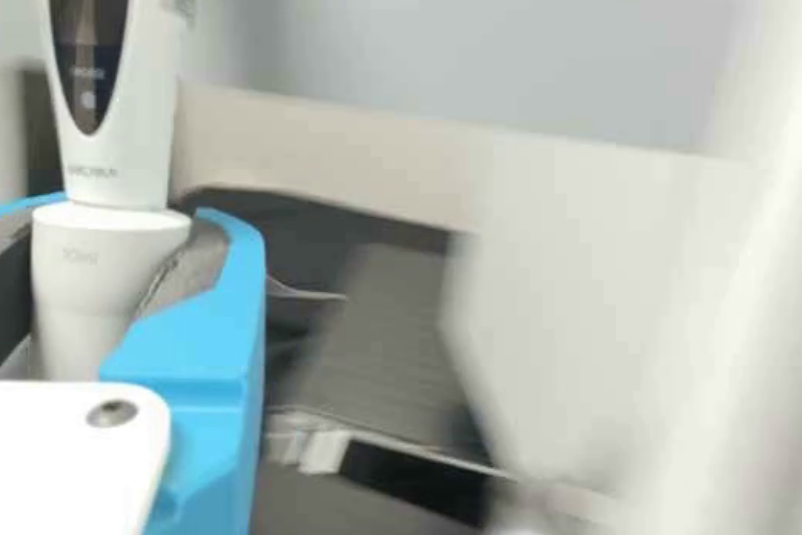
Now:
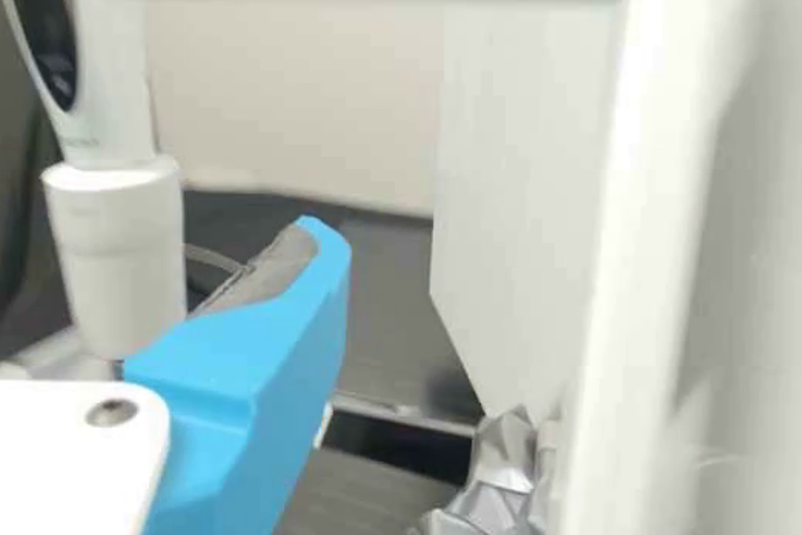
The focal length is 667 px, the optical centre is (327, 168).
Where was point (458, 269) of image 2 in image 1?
[486, 314]
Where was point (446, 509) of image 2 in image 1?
out of view
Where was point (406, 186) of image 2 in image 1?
[425, 200]
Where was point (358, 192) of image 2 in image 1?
[377, 202]
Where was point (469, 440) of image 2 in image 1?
[485, 477]
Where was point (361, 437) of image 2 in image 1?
[377, 470]
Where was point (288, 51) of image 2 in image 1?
hidden
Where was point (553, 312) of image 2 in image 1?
[590, 388]
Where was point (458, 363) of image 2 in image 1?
[475, 400]
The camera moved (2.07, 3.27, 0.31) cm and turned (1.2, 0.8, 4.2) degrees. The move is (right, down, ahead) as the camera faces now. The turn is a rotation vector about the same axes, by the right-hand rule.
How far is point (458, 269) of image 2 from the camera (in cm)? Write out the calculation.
Same point in image 1: (486, 314)
Lens distortion: small
With the camera's turn undone = (486, 314) rotated by (-1.2, -0.8, -4.2) degrees = (488, 316)
Shift in y = 316 − 269 = 47 px
Pixels from centre = 316 − 168 = 148 px
Depth = (focal length × move down − pixels from centre × move ahead) ÷ shift = (667 × 3.27 − 148 × 0.31) ÷ 47 = (2181.09 − 45.88) ÷ 47 = 2135.21 ÷ 47 = 45.4 cm
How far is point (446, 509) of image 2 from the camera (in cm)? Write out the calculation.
Same point in image 1: out of view, so can't triangulate
Depth ≈ 29.1 cm
